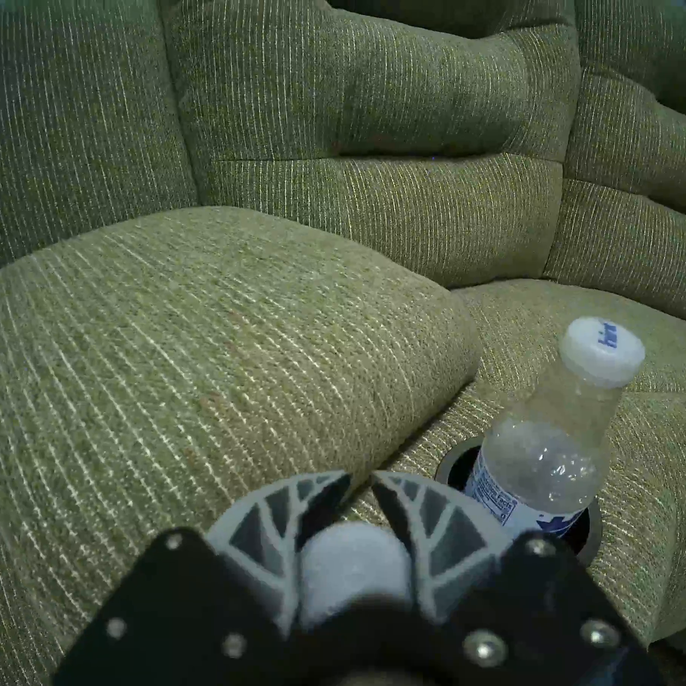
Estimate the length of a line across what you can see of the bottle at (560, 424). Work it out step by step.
Actual size ≈ 5.2 cm
Endpoints: (527, 398), (609, 463)
Size in the image = √((609 - 527)² + (463 - 398)²) = 105 px
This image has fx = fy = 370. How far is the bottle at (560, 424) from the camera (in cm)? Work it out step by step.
Depth = focal length · actual size / size in the image = 370 · 5.2 / 105 = 18.3 cm
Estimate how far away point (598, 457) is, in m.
0.169
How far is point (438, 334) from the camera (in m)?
0.242
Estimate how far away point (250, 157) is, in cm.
42.4
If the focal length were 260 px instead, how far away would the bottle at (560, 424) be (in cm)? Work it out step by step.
Depth = focal length · actual size / size in the image = 260 · 5.2 / 105 = 12.9 cm
